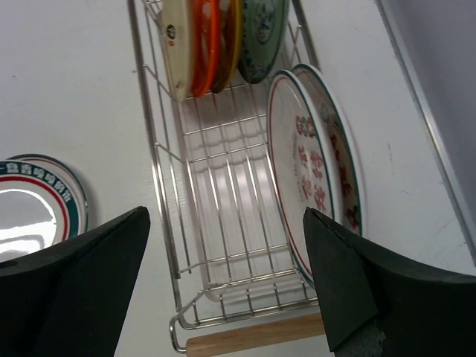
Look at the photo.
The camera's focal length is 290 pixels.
Looking at the gripper, you'd find the white green-red rimmed plate at pixel (303, 159) off to the right in this shot.
In image terms, the vertical direction the white green-red rimmed plate at pixel (303, 159) must move to reach the dish rack at pixel (233, 269) is down.
